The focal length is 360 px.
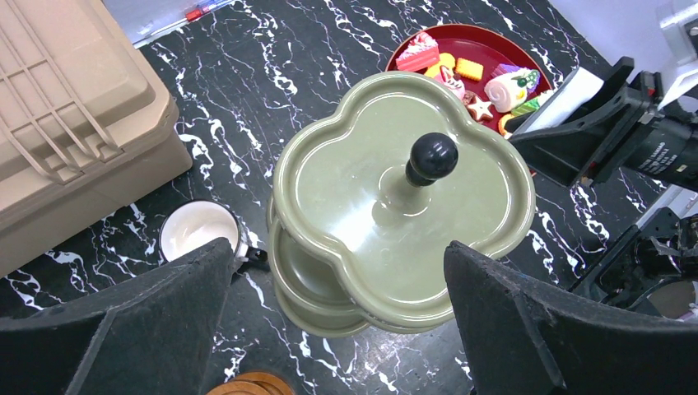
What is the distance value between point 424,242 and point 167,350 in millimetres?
209

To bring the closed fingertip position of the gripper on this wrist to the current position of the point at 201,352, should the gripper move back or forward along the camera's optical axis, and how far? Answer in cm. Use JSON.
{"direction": "back", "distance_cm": 3.1}

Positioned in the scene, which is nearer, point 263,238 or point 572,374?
point 572,374

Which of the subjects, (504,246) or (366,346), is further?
(366,346)

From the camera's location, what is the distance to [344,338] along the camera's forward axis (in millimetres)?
479

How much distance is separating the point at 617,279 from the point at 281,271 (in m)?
0.525

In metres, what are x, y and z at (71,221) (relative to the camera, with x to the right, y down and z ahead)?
(-0.326, 0.025, 0.422)

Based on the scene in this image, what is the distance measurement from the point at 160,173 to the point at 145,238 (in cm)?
9.4

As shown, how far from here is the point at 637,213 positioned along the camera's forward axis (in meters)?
0.591

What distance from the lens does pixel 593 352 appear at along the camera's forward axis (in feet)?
0.200

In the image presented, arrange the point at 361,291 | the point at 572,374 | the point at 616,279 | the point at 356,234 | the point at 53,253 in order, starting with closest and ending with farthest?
the point at 572,374 → the point at 361,291 → the point at 356,234 → the point at 53,253 → the point at 616,279

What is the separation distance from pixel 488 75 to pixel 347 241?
1.647ft

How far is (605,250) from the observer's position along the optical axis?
56.5 cm

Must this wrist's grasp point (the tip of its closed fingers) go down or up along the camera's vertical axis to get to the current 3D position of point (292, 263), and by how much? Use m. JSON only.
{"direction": "down", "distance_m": 0.046}

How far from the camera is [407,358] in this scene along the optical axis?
0.483 m

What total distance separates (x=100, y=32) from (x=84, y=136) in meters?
0.097

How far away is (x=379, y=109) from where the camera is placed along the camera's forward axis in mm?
300

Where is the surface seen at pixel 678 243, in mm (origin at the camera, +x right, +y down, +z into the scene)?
(469, 59, 490)

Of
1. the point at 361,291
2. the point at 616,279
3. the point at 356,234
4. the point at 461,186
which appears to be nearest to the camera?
the point at 361,291

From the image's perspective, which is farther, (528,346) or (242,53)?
(242,53)

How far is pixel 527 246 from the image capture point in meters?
0.549

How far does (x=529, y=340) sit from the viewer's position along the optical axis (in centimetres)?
8.2

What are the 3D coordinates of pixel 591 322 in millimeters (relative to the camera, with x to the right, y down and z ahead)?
(44, 22, 62)

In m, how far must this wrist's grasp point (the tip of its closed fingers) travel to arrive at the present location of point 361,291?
0.108

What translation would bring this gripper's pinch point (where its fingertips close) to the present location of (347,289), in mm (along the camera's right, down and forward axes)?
(6, 44, 100)

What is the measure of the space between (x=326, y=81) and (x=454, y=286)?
1.651 ft

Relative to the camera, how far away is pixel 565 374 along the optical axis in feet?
0.227
